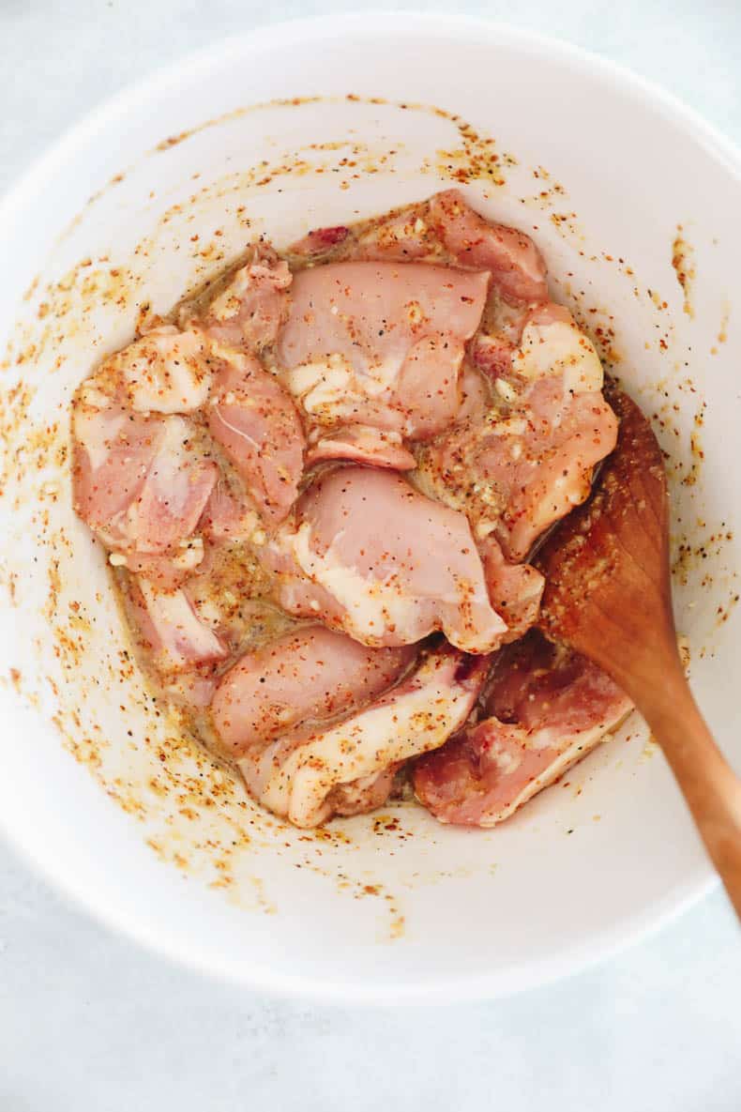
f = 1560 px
(1) In this picture, how far from the camera is the raw chicken piece @ [529, 438], in mm? No need to be exact. Reply in plain English.
Solution: Looks like 503 millimeters.
(2) Find the distance between the raw chicken piece @ [529, 438] and the point at [366, 49]. Use mm. No need to be exact. Reply in plain English.
Solution: Straight line: 133 millimeters.
(3) For this image, is the point at [271, 587] less than 300 millimeters away from the camera?
Solution: No.
